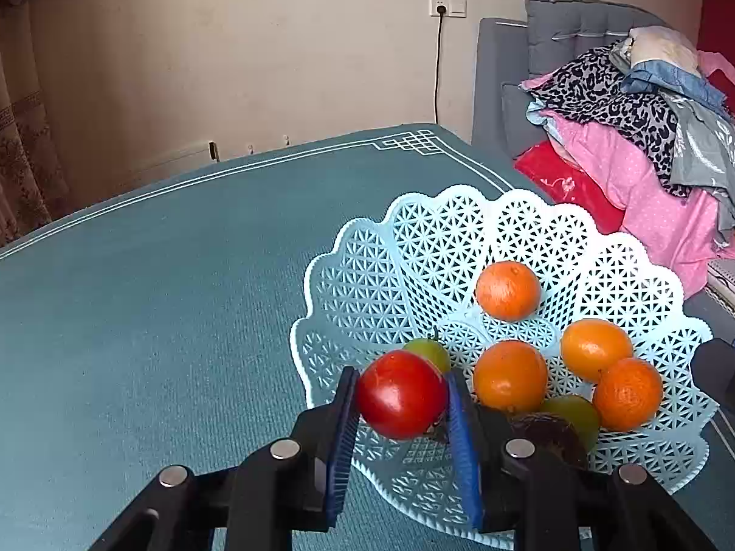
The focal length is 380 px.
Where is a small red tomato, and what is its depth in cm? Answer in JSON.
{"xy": [402, 393], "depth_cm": 10.6}
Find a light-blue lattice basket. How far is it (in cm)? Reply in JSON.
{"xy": [395, 280], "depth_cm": 22.7}
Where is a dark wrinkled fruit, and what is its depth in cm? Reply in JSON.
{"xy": [547, 432], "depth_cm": 12.6}
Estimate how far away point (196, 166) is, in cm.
117.6
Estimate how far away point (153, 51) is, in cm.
85.2
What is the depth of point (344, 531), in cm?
14.4
